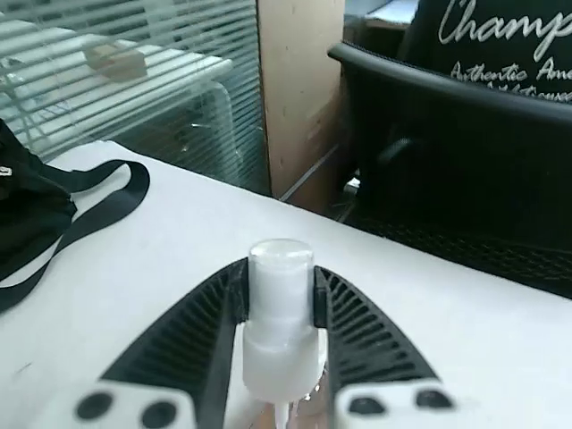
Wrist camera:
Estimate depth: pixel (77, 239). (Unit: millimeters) Around 544 millimeters
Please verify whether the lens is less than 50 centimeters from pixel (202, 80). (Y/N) N
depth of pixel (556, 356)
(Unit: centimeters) Around 41 centimeters
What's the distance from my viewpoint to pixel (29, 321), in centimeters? Around 44 centimeters
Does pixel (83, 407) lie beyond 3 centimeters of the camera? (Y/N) Y
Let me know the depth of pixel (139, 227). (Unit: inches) Around 23 inches
